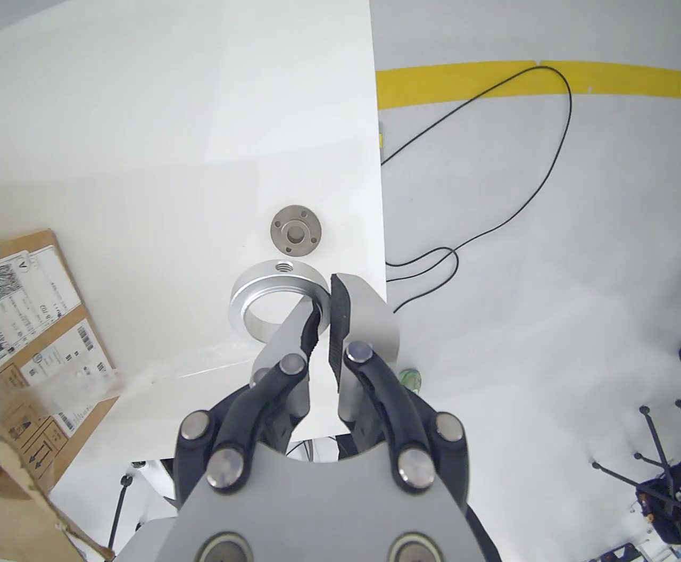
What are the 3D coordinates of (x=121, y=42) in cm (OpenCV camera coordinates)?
(-18.3, -21.2, 20.1)

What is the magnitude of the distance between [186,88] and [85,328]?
0.979 ft

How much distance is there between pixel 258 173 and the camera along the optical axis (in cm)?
26.0

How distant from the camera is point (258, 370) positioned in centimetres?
8.5

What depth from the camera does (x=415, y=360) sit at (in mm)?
1121

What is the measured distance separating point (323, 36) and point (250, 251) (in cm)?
22.1

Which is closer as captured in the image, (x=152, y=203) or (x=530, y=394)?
(x=152, y=203)

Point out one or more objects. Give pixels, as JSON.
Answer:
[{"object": "silver metal ring", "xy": [242, 298]}]

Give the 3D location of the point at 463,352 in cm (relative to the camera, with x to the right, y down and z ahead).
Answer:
(60.0, 31.8, 112.0)

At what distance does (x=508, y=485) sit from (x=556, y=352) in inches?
38.64

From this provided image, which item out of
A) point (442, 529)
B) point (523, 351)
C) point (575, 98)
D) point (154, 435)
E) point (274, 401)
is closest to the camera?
point (442, 529)

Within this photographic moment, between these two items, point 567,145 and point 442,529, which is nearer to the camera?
point 442,529

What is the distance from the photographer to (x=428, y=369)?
1.14 meters

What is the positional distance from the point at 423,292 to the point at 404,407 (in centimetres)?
101.3

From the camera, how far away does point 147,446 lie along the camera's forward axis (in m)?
0.42

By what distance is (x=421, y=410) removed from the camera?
7.3cm

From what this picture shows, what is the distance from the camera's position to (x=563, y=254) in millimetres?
985

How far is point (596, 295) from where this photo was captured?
1058 mm
